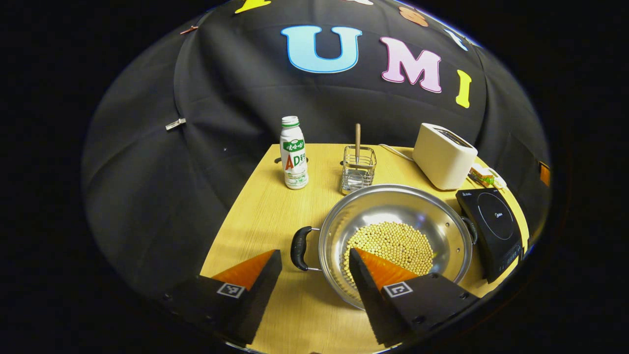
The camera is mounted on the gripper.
estimated width of the bottle near (294, 153) (centimetres) = 5.7
spatial distance the pot near (393, 216) to the bottle near (294, 153) (centimetres) = 26.2
